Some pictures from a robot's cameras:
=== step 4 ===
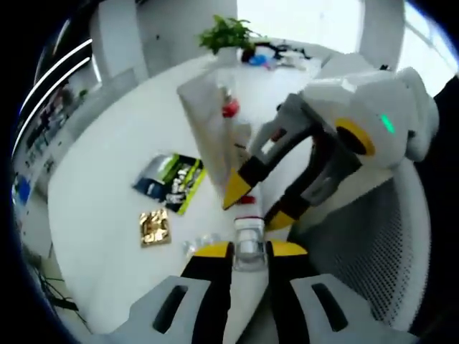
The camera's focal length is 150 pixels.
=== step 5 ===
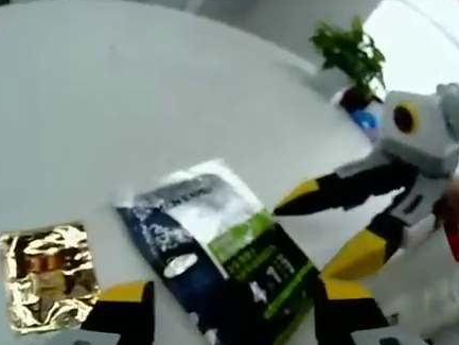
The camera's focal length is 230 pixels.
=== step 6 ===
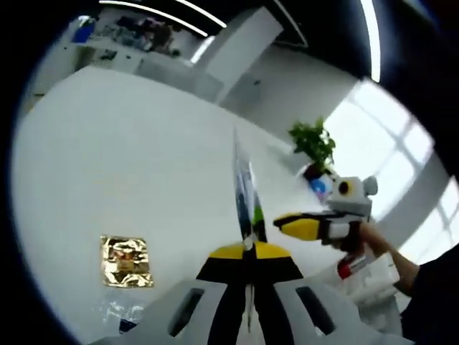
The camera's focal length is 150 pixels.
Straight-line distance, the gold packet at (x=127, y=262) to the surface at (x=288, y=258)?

169 millimetres

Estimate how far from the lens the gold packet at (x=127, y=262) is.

Estimated at 114 millimetres.

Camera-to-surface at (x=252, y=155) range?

Roughly 615 millimetres.

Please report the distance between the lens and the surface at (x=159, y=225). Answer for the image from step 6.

It's 180 millimetres away.

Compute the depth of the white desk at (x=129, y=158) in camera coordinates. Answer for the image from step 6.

About 215 millimetres from the camera.

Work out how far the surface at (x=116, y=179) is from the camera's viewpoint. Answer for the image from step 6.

Its depth is about 173 millimetres.

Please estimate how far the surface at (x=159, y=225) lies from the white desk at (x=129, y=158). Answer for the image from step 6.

Roughly 139 millimetres.

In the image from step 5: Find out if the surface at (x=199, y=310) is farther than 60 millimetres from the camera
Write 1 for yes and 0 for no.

1

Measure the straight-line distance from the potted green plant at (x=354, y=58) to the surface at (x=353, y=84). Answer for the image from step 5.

Best guess: 146 millimetres.

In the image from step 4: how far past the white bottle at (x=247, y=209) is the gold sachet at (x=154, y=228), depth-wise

The gold sachet at (x=154, y=228) is 72 millimetres farther back.

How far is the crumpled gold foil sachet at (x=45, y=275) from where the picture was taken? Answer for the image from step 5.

Somewhere near 85 millimetres.

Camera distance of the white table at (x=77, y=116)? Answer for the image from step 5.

Estimated at 168 millimetres.

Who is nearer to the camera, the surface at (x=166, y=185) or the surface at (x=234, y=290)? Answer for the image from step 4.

Should be the surface at (x=234, y=290).

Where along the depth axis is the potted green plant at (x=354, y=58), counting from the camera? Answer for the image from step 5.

It's about 689 millimetres away.

